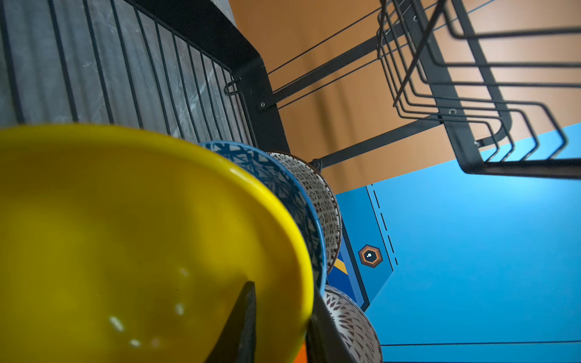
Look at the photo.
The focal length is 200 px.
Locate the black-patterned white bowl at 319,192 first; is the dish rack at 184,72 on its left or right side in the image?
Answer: left
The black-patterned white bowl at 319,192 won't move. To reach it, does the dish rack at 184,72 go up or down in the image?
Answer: down
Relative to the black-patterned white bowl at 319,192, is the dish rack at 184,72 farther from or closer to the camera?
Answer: farther
